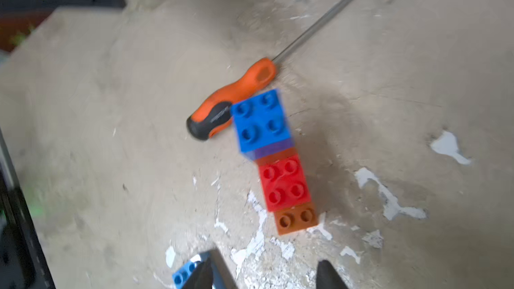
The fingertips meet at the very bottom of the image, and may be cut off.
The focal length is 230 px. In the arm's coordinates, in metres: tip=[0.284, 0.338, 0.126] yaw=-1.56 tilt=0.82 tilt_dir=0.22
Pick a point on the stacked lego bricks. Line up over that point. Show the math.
Stacked lego bricks: at (276, 153)
Going straight down, the gripper lands at: (290, 251)
Offset right in the image ≈ 0.000 m
Offset up in the image ≈ 0.061 m
Image right, in the arm's axes = (cos(yaw), sin(yaw)) = (cos(-1.56), sin(-1.56)) = (0.011, -1.000)
Image up, in the arm's axes = (-sin(yaw), cos(yaw)) = (1.000, 0.011)
Move = offset right × image right + offset up × image up = 0.000 × (0.011, -1.000) + 0.061 × (1.000, 0.011) = (0.061, 0.001) m
Goal = tip + move = (0.284, 0.338) + (0.061, 0.001) = (0.345, 0.339) m
Length of the move = √(0.061² + 0.001²) = 0.061 m
Lined up before moving (within 0.02 m)? 0.061 ≥ 0.02, so no
